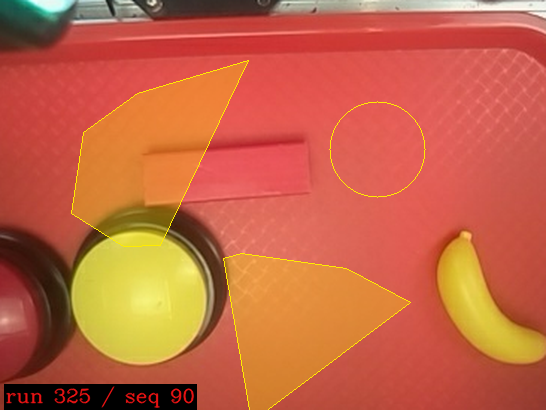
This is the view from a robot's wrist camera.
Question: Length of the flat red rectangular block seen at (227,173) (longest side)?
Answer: About 0.097 m.

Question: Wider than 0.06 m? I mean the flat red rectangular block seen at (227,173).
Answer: No.

